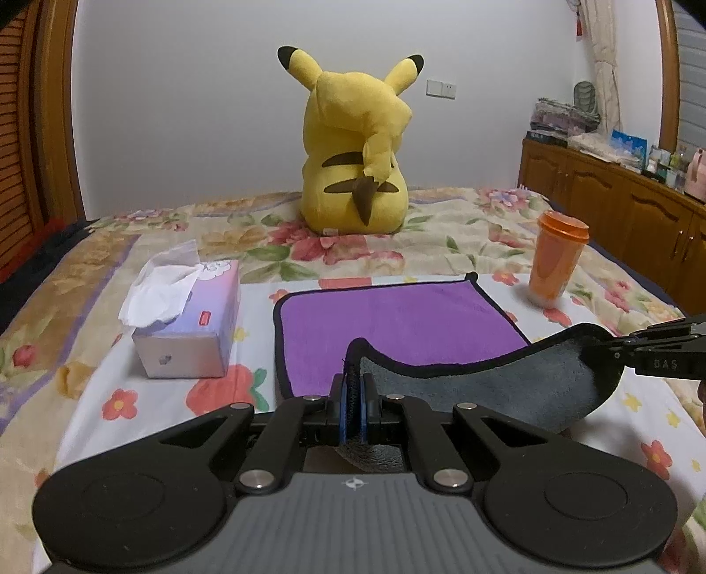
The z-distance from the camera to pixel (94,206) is 130 centimeters.
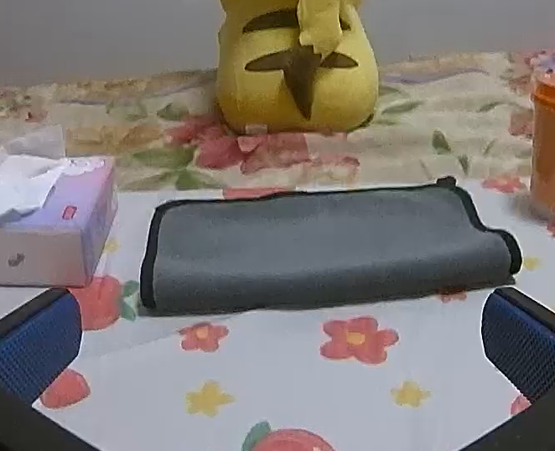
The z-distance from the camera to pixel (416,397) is 37 centimeters.
